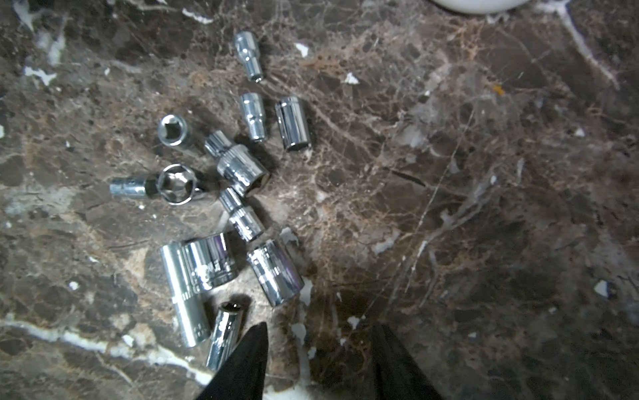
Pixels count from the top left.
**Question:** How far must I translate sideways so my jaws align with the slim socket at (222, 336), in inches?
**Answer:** 1.7 inches left

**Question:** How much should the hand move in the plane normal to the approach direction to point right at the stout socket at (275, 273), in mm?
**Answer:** 18 millimeters left and 21 millimeters up

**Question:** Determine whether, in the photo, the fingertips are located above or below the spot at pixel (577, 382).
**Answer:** above

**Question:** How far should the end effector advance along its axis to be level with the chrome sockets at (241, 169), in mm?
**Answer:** 31 millimeters

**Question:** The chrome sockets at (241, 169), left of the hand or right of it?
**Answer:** left

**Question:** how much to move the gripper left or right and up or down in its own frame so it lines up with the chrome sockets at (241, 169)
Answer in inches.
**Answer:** 1.3 inches left and 2.2 inches up

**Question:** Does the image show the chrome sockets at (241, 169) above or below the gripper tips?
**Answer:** above

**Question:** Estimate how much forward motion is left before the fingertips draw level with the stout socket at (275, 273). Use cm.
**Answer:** 1.0 centimeters

